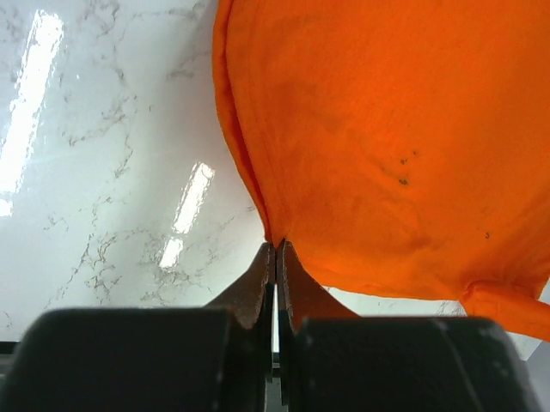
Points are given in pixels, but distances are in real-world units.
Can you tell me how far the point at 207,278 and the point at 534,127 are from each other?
38.1 centimetres

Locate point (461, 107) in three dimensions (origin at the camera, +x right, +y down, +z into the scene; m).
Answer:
(0.171, -0.094, 0.314)

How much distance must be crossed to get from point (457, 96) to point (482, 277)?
10.16 inches

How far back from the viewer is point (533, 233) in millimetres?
445

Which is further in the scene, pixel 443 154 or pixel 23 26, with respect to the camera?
pixel 443 154

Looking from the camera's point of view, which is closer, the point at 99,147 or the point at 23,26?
the point at 23,26

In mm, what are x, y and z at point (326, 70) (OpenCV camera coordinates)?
(34, -99, 244)

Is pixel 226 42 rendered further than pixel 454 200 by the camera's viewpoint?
No

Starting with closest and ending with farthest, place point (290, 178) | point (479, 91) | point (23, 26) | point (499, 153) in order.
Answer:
point (23, 26) < point (290, 178) < point (479, 91) < point (499, 153)

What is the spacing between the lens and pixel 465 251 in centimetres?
40.6

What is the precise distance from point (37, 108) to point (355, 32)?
0.687 feet

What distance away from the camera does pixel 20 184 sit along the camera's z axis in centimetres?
19.5

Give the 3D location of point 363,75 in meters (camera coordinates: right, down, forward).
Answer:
(0.065, -0.102, 0.259)

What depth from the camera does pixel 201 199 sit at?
0.247m

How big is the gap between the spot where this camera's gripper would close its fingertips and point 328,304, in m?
0.070

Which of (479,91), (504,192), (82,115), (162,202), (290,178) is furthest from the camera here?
(504,192)

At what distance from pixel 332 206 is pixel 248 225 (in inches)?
2.94

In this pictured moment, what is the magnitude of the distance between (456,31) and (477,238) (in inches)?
9.62

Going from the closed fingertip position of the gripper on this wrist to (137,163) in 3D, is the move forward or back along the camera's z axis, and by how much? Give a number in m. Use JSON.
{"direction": "forward", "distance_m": 0.069}

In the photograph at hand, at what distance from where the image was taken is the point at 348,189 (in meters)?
0.293

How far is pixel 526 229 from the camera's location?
43.8 cm

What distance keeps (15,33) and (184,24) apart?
8.5cm

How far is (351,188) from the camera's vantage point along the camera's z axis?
0.295 m

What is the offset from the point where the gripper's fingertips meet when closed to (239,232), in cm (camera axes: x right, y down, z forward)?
(-3.1, 0.1, 12.2)

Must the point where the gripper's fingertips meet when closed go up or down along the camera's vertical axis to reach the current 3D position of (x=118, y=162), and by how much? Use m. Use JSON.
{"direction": "up", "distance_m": 0.047}

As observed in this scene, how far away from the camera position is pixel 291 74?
0.234m

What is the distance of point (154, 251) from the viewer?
0.815 ft
